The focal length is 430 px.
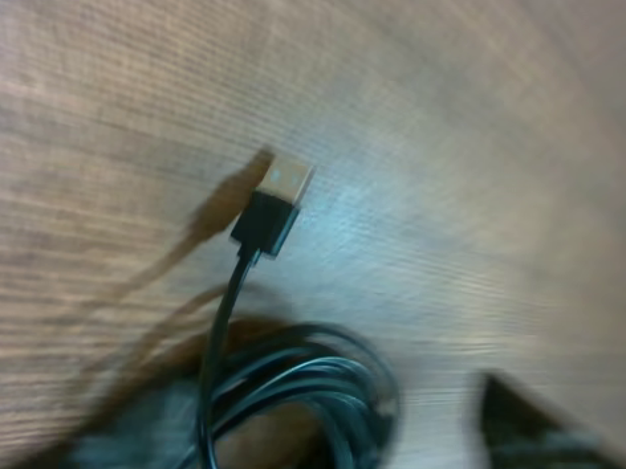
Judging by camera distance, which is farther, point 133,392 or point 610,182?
point 610,182

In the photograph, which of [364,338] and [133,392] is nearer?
[133,392]

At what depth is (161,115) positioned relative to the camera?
0.364ft

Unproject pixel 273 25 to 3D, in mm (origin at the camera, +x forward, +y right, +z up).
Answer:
(120, -11, 58)

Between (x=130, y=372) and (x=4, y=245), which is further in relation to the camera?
(x=130, y=372)

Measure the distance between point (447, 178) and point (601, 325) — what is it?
284 mm

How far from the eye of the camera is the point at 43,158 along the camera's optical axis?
9.9 cm

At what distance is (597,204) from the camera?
0.28 metres

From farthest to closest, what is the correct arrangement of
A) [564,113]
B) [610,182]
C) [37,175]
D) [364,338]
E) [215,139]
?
[610,182] > [564,113] > [364,338] > [215,139] > [37,175]

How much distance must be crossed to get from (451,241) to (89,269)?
14.9cm

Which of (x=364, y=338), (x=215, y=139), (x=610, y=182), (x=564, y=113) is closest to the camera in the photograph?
(x=215, y=139)

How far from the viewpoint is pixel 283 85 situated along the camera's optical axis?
0.417 feet

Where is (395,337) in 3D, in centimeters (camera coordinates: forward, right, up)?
(19.5, 3.8, -4.7)

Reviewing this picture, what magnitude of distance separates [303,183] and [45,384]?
0.294 ft

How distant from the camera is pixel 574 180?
25.2 cm

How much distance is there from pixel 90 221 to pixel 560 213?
25.2 cm

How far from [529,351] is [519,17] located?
214 millimetres

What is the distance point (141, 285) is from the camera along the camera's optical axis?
121mm

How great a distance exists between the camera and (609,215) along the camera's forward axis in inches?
11.79

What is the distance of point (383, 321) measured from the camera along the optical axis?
18.6 cm

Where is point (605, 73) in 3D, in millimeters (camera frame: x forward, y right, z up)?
(237, 168, 93)

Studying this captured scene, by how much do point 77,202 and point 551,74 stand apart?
213 millimetres

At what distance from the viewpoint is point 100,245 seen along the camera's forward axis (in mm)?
112
